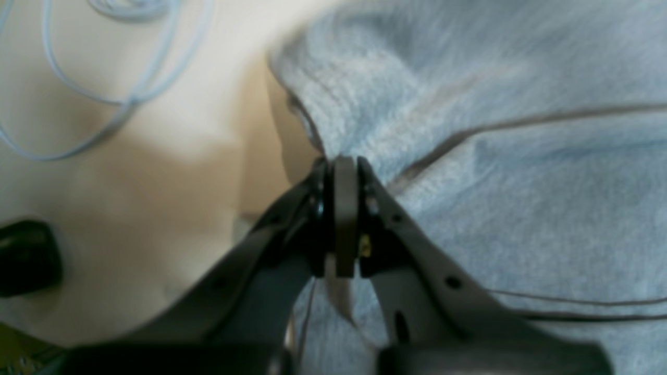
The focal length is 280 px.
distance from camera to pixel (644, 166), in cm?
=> 16.5
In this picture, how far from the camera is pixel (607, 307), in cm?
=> 17.3
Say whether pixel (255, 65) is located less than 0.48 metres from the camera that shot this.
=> Yes
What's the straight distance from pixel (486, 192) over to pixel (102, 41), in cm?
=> 30.8
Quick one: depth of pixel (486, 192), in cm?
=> 17.5
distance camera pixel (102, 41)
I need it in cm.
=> 22.3
